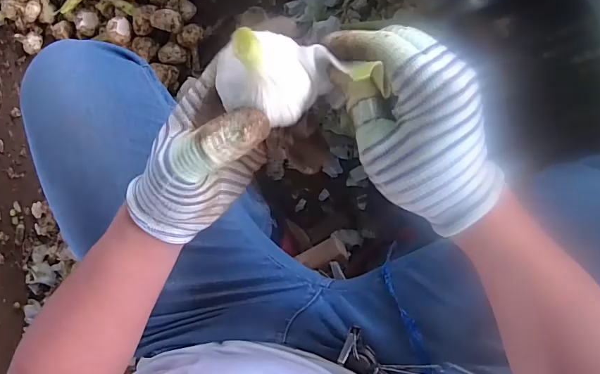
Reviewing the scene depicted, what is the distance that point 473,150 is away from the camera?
0.740 ft

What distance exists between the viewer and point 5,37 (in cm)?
83.0

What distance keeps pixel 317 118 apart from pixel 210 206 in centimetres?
8.9

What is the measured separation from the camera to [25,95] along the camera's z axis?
0.375 metres

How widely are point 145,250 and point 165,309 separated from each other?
0.160 metres

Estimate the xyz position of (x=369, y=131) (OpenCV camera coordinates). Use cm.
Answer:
(3.8, -2.9, 23.2)

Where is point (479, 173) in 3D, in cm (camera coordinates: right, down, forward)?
(10.3, -0.6, 23.5)

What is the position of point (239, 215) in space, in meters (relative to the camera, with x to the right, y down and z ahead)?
(-0.067, 0.032, 0.476)

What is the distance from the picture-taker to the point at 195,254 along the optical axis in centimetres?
42.5

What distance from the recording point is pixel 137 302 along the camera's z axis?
1.000 feet

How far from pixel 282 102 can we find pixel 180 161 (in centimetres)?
6.5

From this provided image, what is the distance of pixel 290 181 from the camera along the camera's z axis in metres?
0.743

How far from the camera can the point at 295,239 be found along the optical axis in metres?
0.662

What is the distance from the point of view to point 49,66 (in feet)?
1.202

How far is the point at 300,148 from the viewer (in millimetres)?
285
